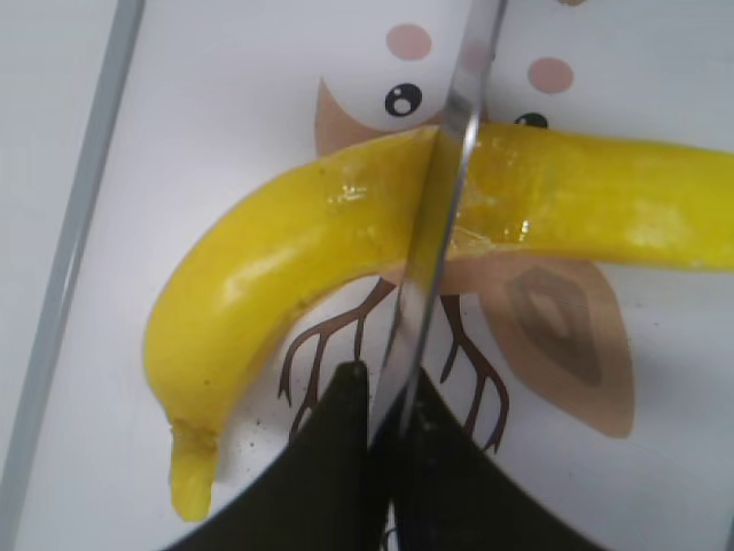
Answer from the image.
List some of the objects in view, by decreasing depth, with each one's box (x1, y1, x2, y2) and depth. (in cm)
1. white cutting board: [0, 0, 115, 472], 16.0 cm
2. white cutting board: [17, 0, 734, 551], 15.8 cm
3. yellow banana: [145, 124, 734, 520], 12.6 cm

